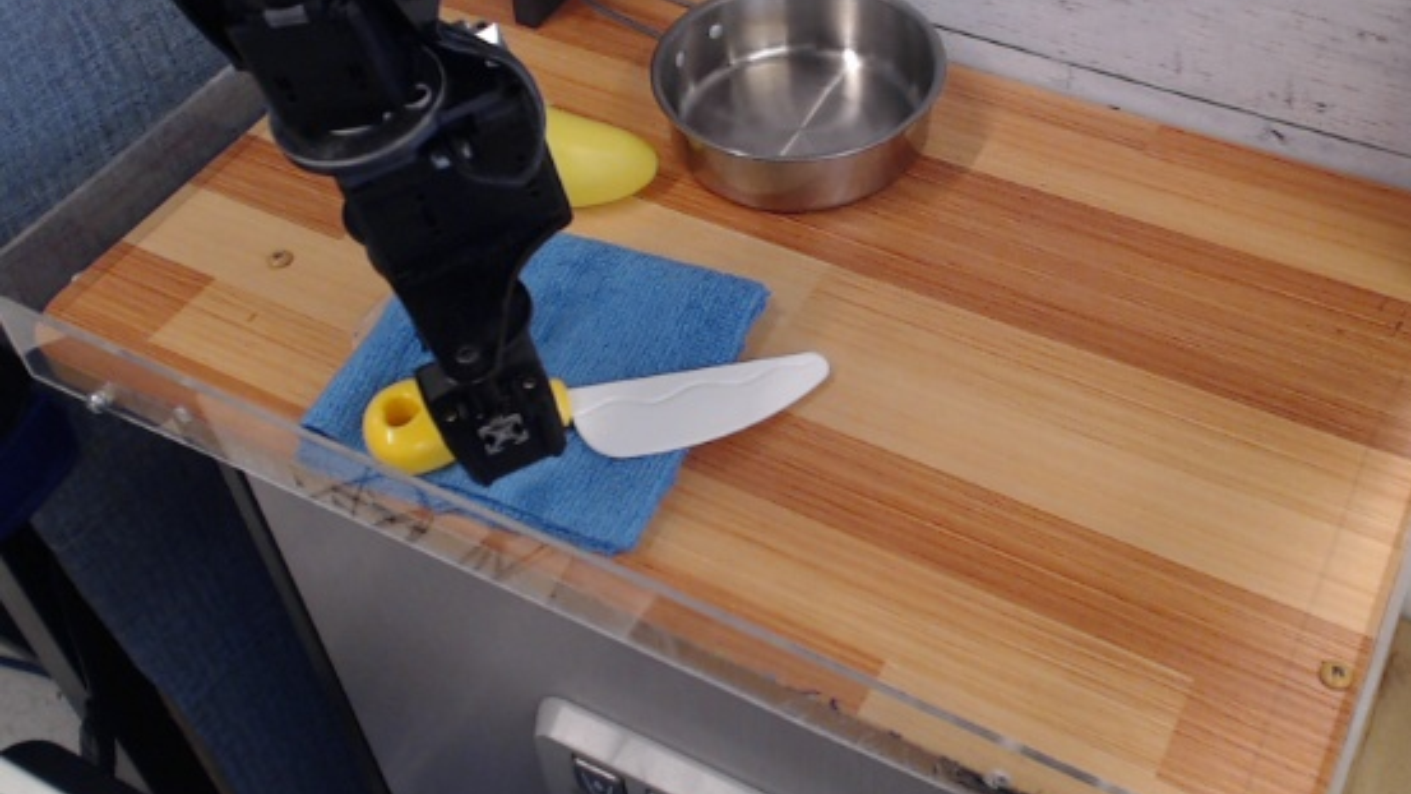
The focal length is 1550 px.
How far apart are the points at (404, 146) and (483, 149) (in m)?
0.020
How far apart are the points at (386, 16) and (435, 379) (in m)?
0.089
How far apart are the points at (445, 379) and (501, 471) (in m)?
0.062
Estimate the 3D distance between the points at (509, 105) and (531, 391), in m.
0.072
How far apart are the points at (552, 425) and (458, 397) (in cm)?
3.0
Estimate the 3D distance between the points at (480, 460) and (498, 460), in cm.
1.3
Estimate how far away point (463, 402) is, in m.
0.372
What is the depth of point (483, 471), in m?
0.397
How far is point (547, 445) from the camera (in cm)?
40.9
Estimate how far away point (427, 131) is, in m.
0.345
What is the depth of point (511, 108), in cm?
35.0
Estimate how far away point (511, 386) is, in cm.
37.4
